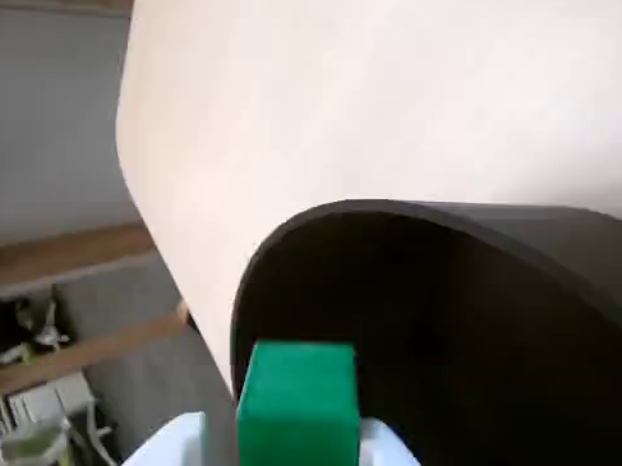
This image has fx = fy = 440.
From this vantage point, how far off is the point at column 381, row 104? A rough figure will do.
21 cm
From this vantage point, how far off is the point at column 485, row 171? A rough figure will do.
18 cm
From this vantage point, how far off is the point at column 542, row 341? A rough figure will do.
18 cm
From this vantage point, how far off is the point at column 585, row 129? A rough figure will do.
16 cm
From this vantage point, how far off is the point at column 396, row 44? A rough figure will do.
20 cm
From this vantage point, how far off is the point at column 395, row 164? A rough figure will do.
21 cm
